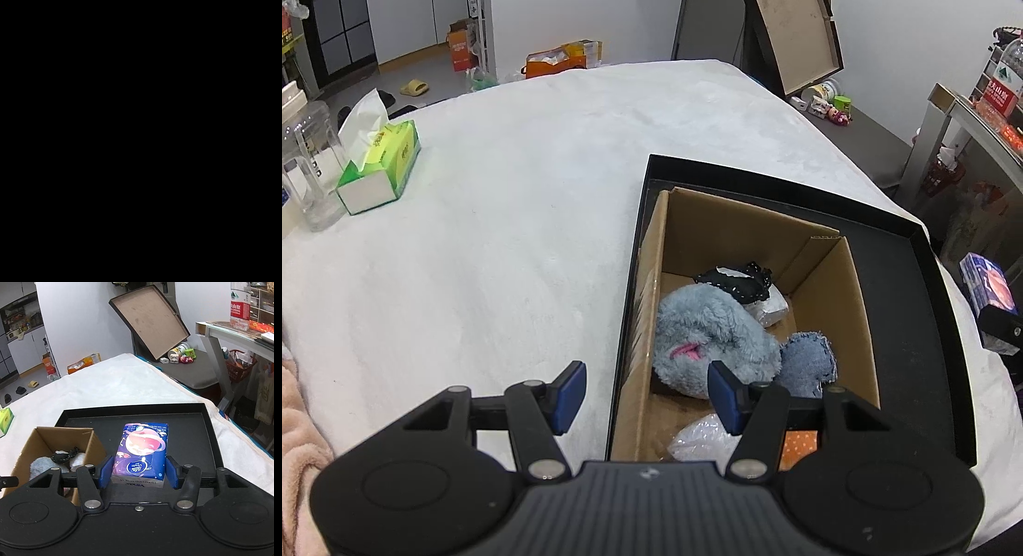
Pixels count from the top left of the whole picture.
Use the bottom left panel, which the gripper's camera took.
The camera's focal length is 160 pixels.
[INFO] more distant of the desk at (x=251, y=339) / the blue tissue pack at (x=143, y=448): the desk
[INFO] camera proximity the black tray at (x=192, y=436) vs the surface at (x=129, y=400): the black tray at (x=192, y=436)
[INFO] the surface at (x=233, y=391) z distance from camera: 65.2 cm
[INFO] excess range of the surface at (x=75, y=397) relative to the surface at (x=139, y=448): 43.5 cm
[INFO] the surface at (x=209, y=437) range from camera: 34.4 cm
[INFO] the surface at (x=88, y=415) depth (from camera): 44.9 cm
